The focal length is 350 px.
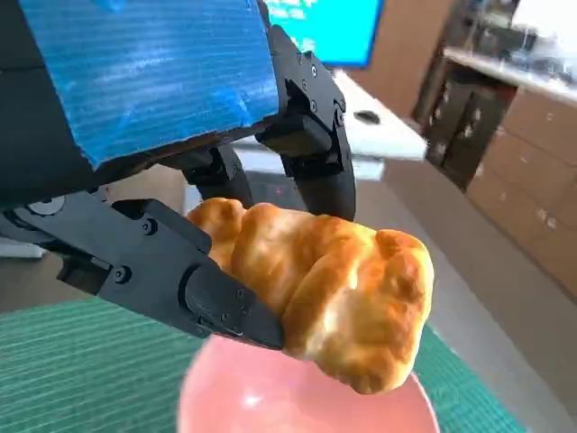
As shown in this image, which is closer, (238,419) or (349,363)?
(349,363)

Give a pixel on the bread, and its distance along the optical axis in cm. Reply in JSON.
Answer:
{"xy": [329, 292], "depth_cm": 13.1}

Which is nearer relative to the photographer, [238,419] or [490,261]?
[238,419]

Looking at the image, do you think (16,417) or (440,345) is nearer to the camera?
(16,417)

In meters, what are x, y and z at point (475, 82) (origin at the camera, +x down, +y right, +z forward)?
(-0.985, 1.361, 2.533)

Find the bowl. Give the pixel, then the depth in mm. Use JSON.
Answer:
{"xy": [297, 400], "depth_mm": 348}

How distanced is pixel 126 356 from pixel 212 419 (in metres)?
0.143

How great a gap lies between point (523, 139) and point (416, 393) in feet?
7.500

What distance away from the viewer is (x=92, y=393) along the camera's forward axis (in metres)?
0.338

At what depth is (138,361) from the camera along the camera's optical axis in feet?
1.233

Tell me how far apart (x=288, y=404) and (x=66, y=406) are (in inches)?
8.15

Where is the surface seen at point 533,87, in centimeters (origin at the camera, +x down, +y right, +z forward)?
(-76.8, 143.5, 204.1)

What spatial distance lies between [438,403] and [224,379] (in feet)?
0.817

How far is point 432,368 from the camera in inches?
17.10

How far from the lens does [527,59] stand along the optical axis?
2.262m

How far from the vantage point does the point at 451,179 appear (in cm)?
272.2

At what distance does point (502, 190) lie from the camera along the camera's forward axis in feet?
7.204

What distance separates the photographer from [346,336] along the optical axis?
0.443ft

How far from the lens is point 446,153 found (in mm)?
2764
